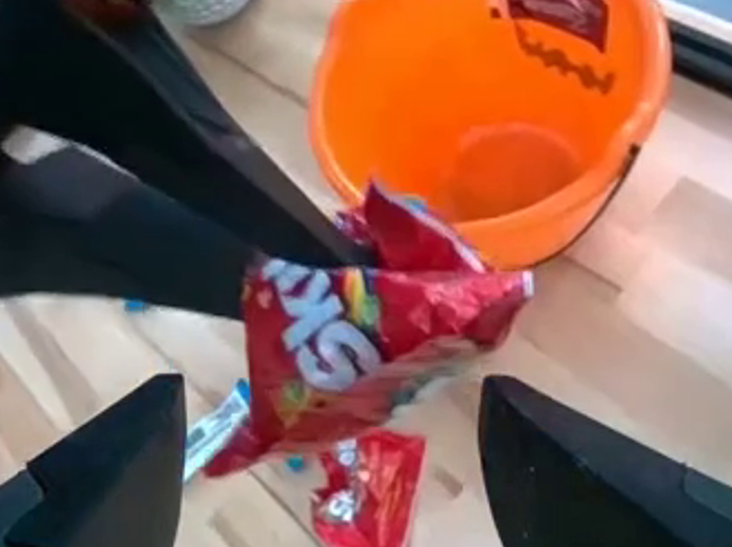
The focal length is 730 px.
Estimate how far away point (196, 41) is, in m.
0.615
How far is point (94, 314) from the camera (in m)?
0.574
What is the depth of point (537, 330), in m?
0.425
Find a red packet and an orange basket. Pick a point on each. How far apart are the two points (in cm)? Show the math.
Red packet: pixel (366, 496), depth ~ 42.3 cm
Orange basket: pixel (495, 72), depth ~ 43.4 cm
Offset in the image plane ~ 26.4 cm
Depth offset = 43.4 - 42.3 = 1.1 cm
Straight-line distance = sqrt(offset in the image plane**2 + depth offset**2) = sqrt(26.4**2 + 1.1**2) = 26.4 cm
